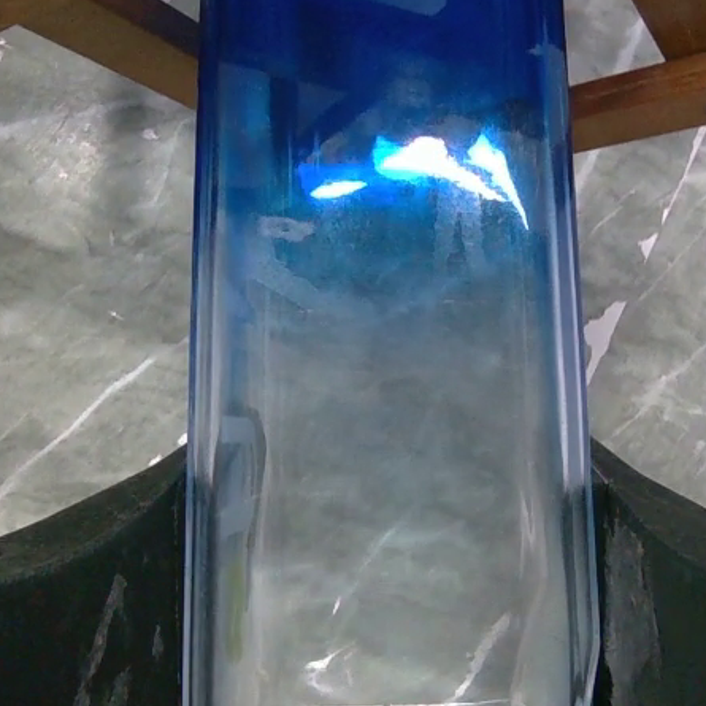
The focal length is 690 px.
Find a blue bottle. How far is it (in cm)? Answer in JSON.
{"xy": [391, 616], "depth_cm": 10.5}
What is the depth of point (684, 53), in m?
0.149
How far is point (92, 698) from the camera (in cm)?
7.4
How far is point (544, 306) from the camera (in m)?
0.114
